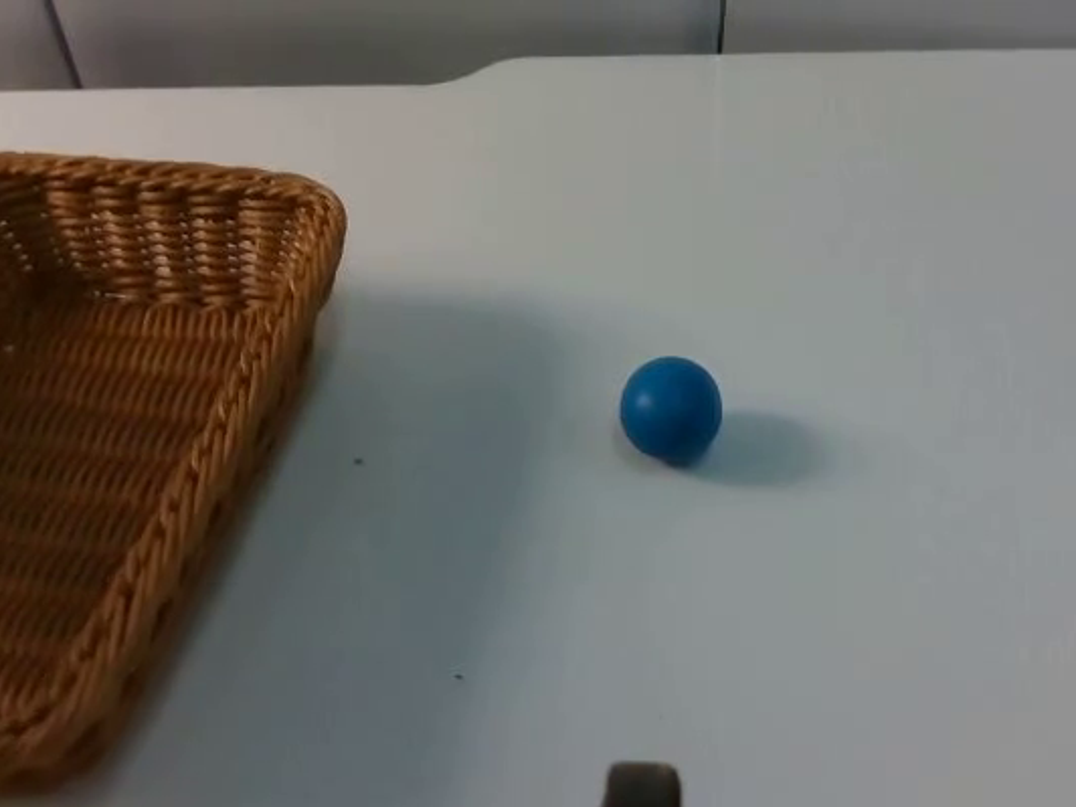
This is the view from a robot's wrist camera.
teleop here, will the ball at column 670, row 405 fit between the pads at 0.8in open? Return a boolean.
False
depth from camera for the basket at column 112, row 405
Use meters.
0.536m
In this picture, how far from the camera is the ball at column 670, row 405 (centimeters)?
49.6cm
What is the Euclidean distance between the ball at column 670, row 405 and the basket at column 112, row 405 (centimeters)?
24.2cm
